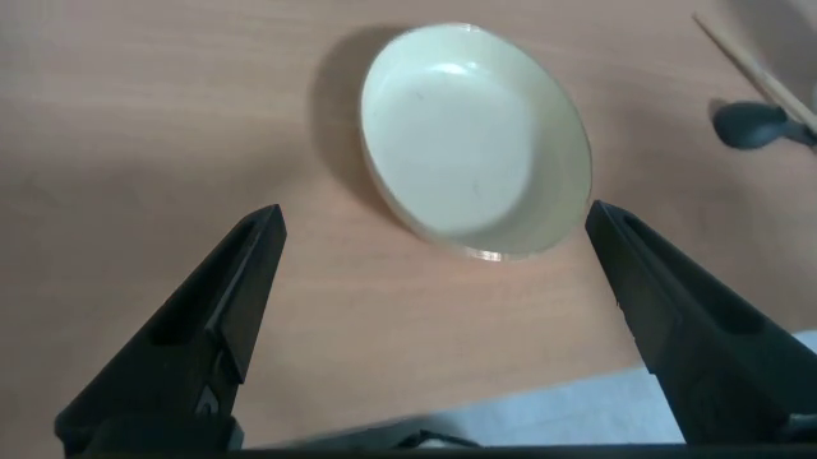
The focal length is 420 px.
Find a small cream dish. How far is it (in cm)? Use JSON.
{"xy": [475, 134], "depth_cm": 25.2}
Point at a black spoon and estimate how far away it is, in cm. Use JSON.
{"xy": [753, 124], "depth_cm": 33.2}
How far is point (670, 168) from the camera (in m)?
0.31
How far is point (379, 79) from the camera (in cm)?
22.3
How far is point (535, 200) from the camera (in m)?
0.25
